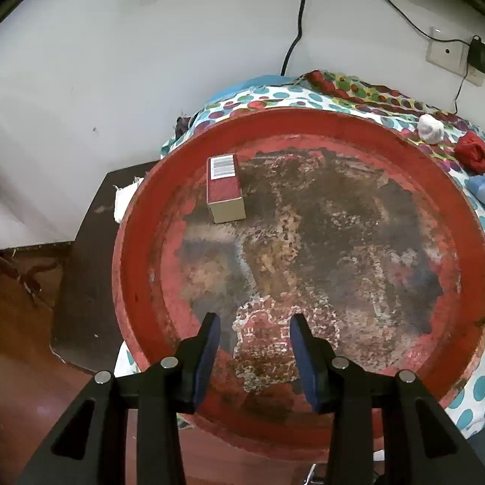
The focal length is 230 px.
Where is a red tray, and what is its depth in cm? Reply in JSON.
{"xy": [139, 224], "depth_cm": 18.3}
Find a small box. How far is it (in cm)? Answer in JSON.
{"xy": [225, 188], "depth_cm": 18.4}
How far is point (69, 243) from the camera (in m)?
0.929
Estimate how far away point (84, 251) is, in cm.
40.1
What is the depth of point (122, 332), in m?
0.124
